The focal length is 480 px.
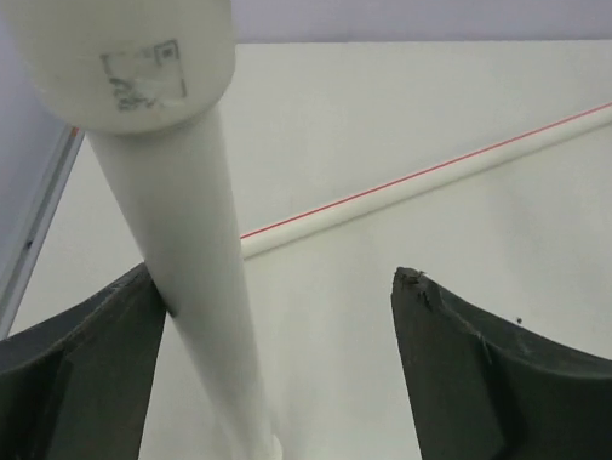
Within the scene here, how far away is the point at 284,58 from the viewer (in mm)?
659

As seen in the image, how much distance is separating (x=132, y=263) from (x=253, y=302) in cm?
12.9

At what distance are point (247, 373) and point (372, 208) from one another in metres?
0.35

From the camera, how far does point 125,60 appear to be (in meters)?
0.07

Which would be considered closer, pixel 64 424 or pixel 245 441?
pixel 64 424

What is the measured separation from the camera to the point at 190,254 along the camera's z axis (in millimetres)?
109

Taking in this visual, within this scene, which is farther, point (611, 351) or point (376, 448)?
point (611, 351)

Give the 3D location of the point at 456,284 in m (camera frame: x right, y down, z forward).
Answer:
(0.139, 0.050, 0.447)

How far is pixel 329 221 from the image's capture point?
48.4 cm

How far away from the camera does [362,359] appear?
15.94 inches

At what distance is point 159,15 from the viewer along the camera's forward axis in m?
0.06

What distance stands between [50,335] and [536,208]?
19.85 inches

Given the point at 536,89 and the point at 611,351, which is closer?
the point at 611,351

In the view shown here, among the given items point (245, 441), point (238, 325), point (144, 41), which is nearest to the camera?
point (144, 41)

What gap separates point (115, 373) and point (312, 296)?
13.43 inches

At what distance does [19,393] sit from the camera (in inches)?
2.57

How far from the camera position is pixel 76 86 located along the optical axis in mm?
69

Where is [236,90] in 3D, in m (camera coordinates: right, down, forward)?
(-0.091, -0.183, 0.618)

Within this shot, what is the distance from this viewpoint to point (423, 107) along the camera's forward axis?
596 mm

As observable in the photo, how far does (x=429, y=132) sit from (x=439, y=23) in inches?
8.56

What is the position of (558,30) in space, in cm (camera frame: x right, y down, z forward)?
(36.9, -29.1, 69.4)

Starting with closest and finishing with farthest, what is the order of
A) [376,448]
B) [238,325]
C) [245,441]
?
1. [238,325]
2. [245,441]
3. [376,448]

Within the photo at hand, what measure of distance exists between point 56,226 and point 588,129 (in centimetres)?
61.5
